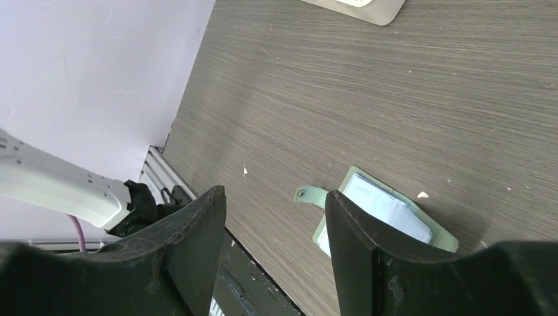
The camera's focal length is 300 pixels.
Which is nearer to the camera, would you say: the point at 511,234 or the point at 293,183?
the point at 511,234
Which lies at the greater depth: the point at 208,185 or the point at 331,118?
the point at 208,185
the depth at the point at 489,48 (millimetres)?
about 267 millimeters
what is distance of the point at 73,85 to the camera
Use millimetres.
about 640 millimeters
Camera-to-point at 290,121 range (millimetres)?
about 434 millimeters
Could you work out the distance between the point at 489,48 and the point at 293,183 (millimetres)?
about 258 millimeters
